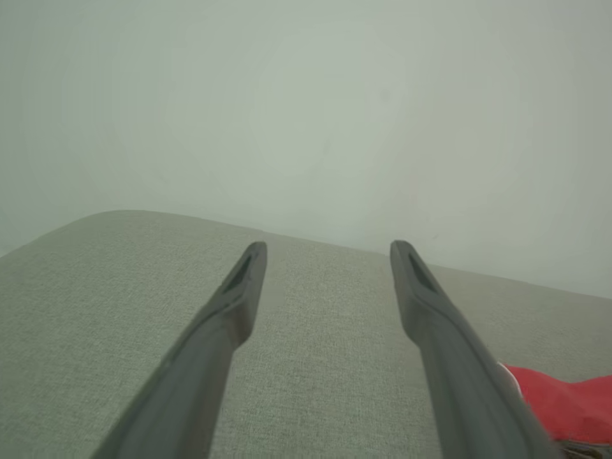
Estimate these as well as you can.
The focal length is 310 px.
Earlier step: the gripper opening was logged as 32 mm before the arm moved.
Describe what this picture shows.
Two dark gripper fingers reach out over a plain grey surface in front of a pale wall, with a red and white item partly visible at the lower right.
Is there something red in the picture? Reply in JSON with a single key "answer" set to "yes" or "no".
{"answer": "yes"}
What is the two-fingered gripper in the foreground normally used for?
It is used for grasping and holding objects.
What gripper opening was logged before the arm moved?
32 mm
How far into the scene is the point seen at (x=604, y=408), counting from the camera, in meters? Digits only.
0.236
